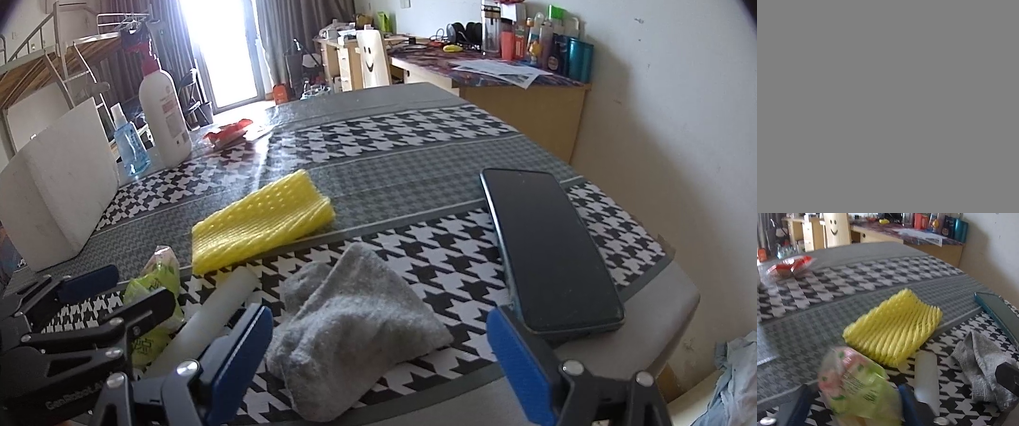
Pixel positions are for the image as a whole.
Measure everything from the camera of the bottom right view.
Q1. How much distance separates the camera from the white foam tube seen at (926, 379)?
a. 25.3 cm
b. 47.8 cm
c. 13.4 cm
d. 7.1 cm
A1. c

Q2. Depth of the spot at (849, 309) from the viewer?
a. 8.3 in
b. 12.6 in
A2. a

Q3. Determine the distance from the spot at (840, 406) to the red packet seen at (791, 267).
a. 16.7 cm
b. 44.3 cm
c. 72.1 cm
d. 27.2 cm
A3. d

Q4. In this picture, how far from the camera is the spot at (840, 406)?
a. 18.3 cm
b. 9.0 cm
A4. b

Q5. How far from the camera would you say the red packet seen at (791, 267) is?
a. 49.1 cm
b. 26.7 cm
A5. b

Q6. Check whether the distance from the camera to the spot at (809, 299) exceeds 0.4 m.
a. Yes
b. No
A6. b

